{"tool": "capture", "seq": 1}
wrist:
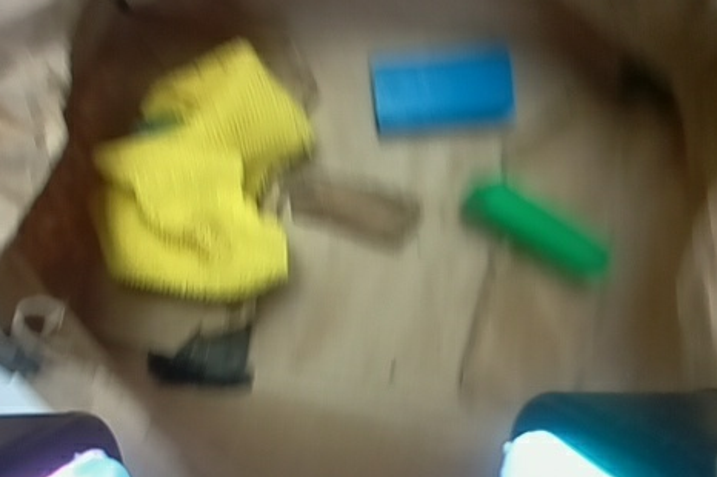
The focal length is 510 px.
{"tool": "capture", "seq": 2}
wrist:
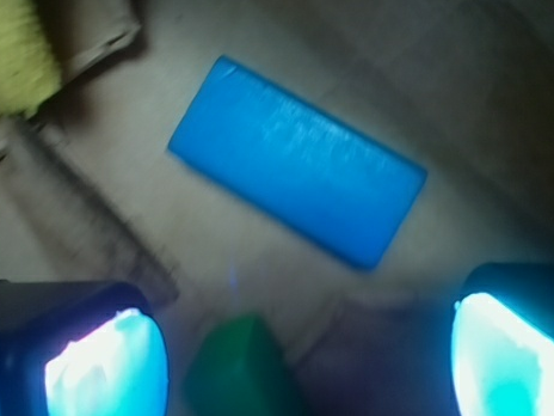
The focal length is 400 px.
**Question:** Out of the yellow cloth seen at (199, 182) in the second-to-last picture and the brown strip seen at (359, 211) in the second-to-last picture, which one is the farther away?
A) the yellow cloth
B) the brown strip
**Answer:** B)

